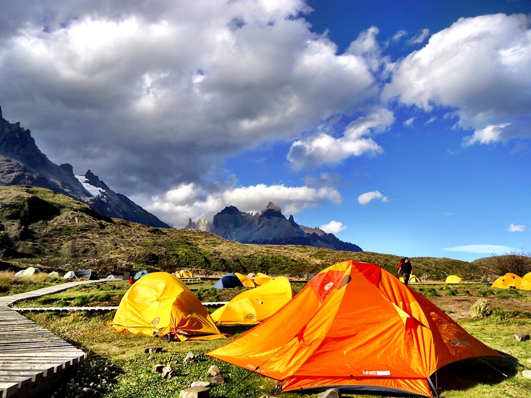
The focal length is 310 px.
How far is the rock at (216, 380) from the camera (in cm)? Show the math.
Opposite edges: (208, 381), (224, 378)
Physical span ≈ 33.6 cm
Apparent span = √((224 − 208)² + (381 − 378)²) = 16 px
Distance from the camera = focal length × physical span / apparent span = 310 × 33.6 / 16 = 651.0 cm
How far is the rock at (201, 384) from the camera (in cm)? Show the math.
Opposite edges: (190, 384), (210, 383)
Physical span ≈ 38.3 cm
Apparent span = √((210 − 190)² + (384 − 383)²) = 20 px
Distance from the camera = focal length × physical span / apparent span = 310 × 38.3 / 20 = 593.6 cm
